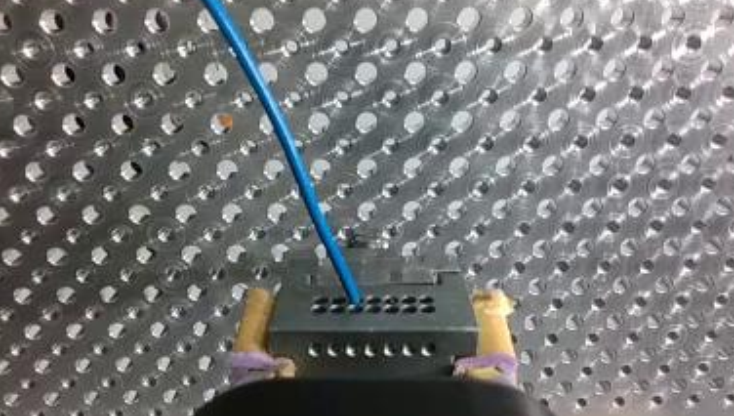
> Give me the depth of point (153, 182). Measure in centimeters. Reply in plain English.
Depth: 25.3 cm.
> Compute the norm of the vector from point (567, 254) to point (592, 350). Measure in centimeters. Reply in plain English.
Looks like 5.7 cm.
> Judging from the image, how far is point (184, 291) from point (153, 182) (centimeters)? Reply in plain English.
~5.4 cm
